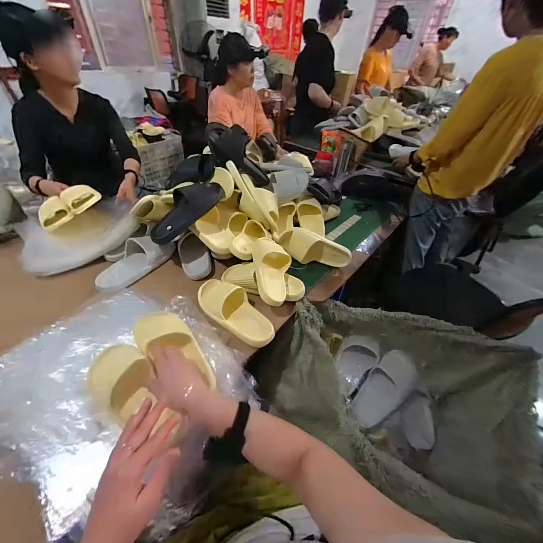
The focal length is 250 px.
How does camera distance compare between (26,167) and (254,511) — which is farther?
(26,167)

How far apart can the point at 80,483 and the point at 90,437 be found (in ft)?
0.203

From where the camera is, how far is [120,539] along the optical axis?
0.272 metres

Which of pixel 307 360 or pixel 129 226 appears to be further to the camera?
pixel 129 226

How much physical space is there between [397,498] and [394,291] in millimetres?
1277

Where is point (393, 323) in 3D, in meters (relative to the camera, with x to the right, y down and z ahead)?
(0.398, 0.169, 0.808)

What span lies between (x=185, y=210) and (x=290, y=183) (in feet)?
1.416

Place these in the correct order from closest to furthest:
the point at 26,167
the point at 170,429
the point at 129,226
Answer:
the point at 170,429 < the point at 129,226 < the point at 26,167

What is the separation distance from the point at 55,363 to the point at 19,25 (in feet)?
4.111

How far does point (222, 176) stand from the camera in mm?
875

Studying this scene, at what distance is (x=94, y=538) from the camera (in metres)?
0.276

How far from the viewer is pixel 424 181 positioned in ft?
3.992

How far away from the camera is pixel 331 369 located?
0.692 m

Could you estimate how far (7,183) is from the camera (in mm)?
1973

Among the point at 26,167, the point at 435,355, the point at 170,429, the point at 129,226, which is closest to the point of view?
the point at 170,429

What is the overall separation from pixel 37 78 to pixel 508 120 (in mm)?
1817

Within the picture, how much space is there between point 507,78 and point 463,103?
0.152 meters

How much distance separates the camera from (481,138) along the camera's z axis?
0.947 metres

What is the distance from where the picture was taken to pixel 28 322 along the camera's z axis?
3.075 feet

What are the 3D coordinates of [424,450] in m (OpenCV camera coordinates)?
(0.457, 0.536, 0.741)

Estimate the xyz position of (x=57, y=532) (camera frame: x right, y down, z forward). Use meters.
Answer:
(-0.310, 0.378, 0.360)

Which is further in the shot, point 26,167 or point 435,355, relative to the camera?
point 26,167

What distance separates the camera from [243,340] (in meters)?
0.615
